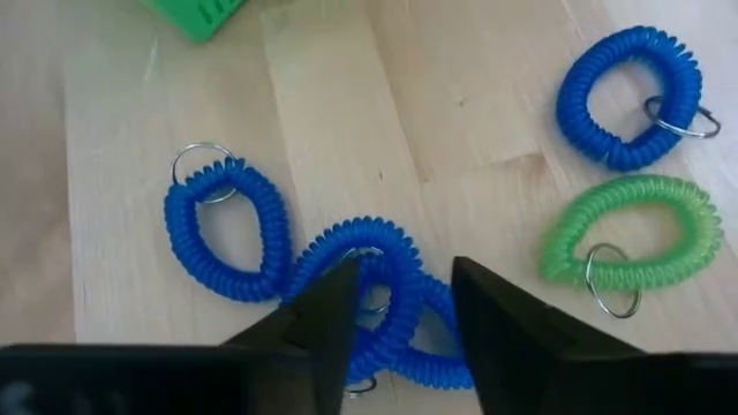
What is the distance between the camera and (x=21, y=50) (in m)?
0.175

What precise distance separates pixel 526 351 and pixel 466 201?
77 millimetres

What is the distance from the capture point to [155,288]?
14.0 cm

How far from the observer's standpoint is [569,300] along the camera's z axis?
12.4cm

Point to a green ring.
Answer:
[629,231]

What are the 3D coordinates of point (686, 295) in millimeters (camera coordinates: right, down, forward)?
(104, 28, 122)

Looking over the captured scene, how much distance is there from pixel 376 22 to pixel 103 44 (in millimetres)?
127

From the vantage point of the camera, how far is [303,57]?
0.523ft

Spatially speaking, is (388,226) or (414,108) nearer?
(388,226)

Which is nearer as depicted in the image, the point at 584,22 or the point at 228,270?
the point at 228,270

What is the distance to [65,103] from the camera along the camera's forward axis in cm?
16.5

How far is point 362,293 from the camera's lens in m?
0.125

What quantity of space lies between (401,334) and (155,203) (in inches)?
4.35

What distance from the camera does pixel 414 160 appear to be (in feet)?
0.468

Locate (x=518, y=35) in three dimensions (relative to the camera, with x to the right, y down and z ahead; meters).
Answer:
(0.060, -0.072, 0.153)

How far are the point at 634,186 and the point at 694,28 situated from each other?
77 millimetres

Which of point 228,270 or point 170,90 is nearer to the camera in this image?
point 228,270

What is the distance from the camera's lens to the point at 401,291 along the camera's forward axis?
11.4 cm
